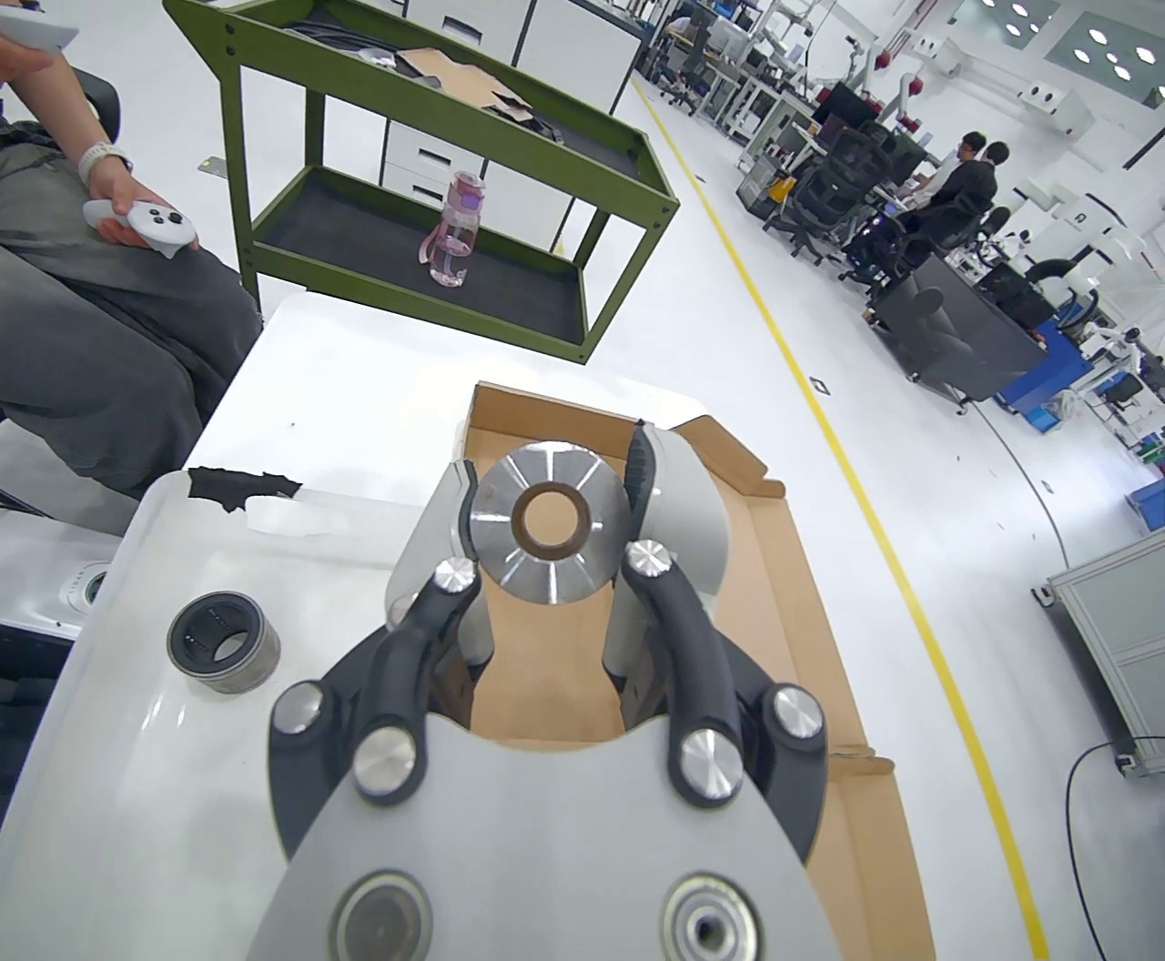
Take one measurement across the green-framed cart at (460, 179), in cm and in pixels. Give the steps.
Physical size ≈ 66.9 cm
Opposite edges: (224, 132), (669, 221)
Apparent size = sqrt((669 - 224)^2 + (221 - 132)^2) = 454 px
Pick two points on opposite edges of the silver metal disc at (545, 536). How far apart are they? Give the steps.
Physical size ≈ 4.2 cm
Opposite edges: (526, 600), (573, 445)
Apparent size = sqrt((573 - 526)^2 + (600 - 445)^2) = 162 px
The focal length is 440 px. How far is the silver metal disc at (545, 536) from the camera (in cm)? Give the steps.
Depth = focal length * physical size / apparent size = 440 * 4.2 / 162 = 11.4 cm
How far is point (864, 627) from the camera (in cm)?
141.1
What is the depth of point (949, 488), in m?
2.316
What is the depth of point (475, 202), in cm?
80.9
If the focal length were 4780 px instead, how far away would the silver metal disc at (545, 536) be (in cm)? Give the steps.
Depth = focal length * physical size / apparent size = 4780 * 4.2 / 162 = 123.9 cm
